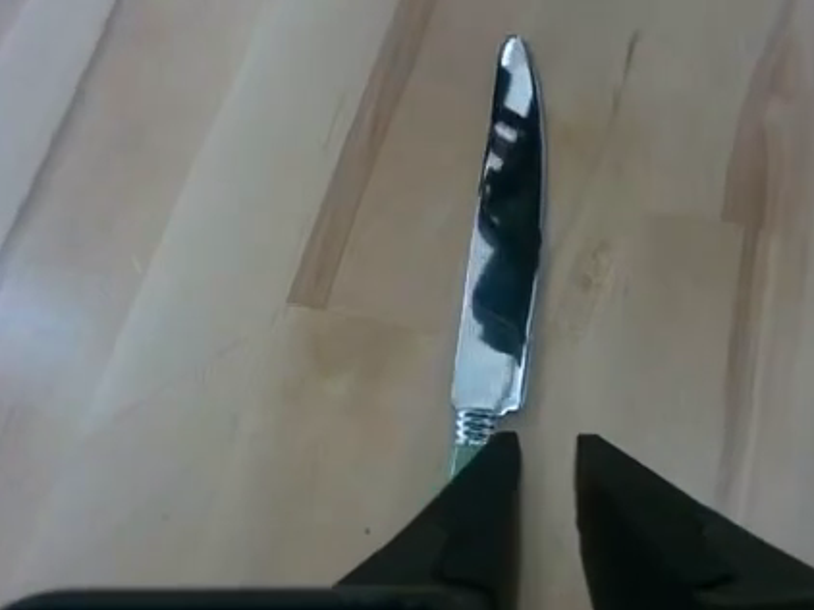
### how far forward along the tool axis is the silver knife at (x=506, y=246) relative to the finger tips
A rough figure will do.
About 3 in, forward only.

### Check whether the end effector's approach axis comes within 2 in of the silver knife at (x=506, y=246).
yes

